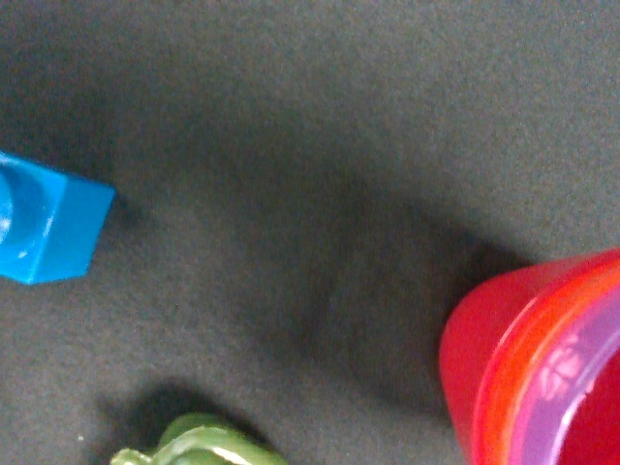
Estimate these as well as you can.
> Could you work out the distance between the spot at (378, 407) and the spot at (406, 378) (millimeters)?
about 13 millimeters
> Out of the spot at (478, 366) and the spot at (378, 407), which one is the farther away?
the spot at (378, 407)
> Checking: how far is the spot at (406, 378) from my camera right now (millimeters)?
about 193 millimeters
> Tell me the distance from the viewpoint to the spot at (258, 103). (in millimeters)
about 195 millimeters
